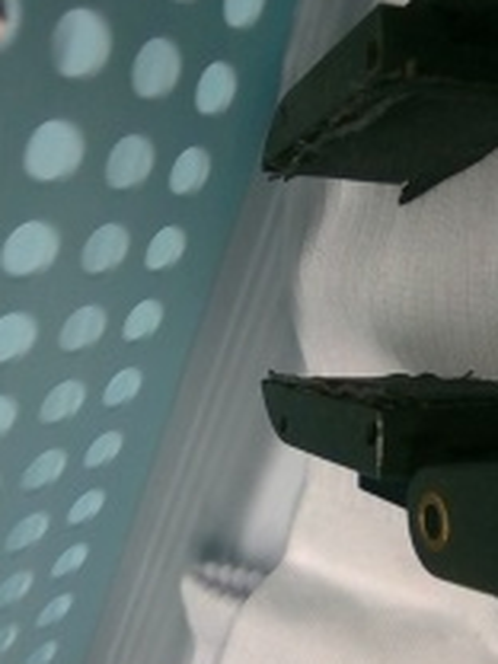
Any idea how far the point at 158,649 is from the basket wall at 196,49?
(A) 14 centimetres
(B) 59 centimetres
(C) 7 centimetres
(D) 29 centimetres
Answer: A
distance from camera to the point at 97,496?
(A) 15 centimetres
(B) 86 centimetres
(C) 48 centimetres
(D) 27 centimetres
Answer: A
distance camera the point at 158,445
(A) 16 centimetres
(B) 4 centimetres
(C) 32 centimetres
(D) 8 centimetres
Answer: A
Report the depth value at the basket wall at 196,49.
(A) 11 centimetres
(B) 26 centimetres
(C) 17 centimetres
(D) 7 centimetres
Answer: A
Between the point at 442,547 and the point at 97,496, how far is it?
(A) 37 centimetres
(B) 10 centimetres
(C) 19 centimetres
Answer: B
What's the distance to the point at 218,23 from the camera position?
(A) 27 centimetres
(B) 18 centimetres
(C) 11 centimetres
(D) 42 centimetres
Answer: C
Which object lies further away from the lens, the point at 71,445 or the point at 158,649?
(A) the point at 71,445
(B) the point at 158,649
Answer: B
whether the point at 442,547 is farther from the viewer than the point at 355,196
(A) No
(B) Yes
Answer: A
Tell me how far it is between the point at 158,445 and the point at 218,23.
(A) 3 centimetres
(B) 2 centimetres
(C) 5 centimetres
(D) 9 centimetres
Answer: D
